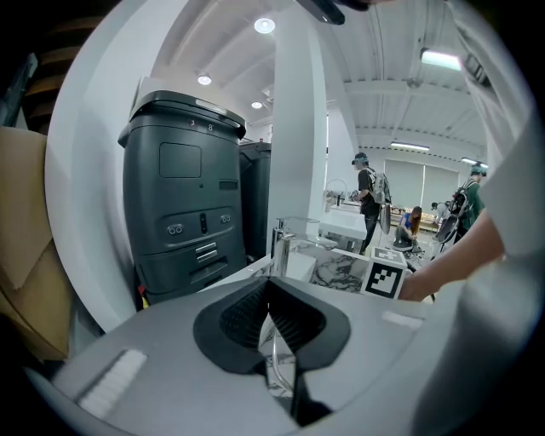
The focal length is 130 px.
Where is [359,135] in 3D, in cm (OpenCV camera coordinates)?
(275.1, -245.1, 307.1)

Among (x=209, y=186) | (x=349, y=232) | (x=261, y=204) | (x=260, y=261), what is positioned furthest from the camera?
(x=261, y=204)

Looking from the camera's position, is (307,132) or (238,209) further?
(238,209)

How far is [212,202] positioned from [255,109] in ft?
21.80

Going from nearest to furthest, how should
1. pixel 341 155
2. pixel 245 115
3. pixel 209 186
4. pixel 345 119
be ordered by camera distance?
pixel 209 186
pixel 345 119
pixel 341 155
pixel 245 115

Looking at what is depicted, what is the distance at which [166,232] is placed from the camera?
38.8 centimetres

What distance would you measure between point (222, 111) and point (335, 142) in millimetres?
5609

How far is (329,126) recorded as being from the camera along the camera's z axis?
440.4cm

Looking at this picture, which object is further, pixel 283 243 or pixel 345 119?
pixel 345 119

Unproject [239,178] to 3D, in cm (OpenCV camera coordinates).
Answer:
(-15.6, -19.7, 64.9)

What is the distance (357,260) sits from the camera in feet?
1.18

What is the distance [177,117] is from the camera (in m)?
0.33

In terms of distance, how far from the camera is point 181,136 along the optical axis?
0.36m

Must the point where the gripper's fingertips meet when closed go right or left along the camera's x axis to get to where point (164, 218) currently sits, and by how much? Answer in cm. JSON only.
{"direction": "left", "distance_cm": 37.6}

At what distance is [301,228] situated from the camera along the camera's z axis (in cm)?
60.6

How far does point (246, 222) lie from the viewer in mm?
980

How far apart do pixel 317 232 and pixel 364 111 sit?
10.966 ft

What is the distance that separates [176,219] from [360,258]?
65.1cm

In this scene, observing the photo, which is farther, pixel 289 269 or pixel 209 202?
pixel 209 202

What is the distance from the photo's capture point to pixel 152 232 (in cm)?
35.3

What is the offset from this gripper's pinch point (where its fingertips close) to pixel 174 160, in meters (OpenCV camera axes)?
(-0.338, -0.247, 0.259)

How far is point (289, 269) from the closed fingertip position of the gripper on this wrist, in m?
0.29

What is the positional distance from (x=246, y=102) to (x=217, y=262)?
21.843 feet

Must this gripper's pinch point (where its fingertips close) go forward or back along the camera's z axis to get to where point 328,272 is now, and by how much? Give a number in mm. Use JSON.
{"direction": "forward", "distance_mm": 317}

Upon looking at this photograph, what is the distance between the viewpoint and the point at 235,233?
667 mm

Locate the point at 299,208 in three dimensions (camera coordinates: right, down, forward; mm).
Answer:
(140, -36, 595)

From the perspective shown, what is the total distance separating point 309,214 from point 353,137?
13.770ft
